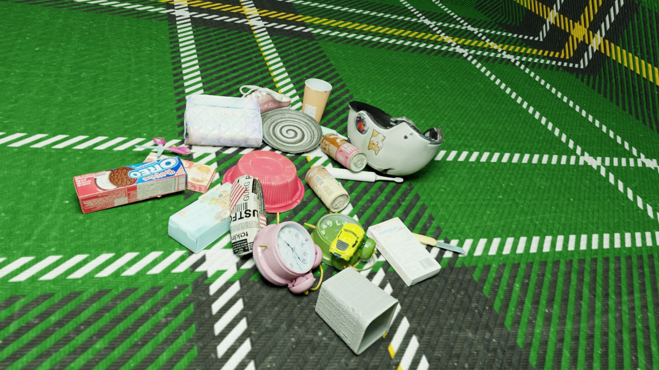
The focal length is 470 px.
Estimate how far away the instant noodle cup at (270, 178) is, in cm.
109.4
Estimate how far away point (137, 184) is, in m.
0.927
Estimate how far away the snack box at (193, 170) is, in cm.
106.2
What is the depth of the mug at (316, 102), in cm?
138.1
